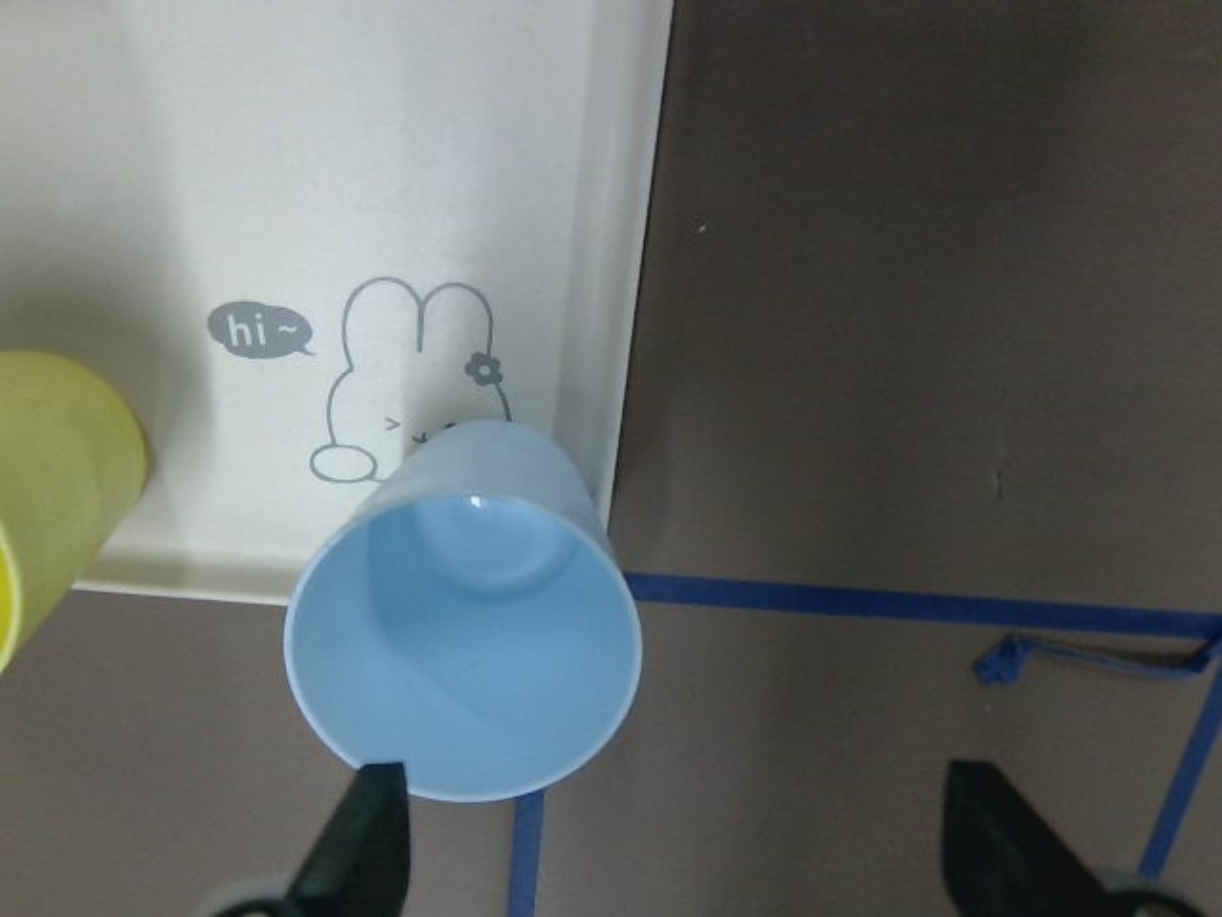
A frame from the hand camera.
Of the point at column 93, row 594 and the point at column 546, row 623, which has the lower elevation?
point at column 93, row 594
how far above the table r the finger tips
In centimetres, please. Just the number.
12.0
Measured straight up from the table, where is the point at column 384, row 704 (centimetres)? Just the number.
6.7
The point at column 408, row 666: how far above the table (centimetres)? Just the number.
5.1
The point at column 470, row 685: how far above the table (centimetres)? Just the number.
5.0
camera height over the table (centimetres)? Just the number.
25.0
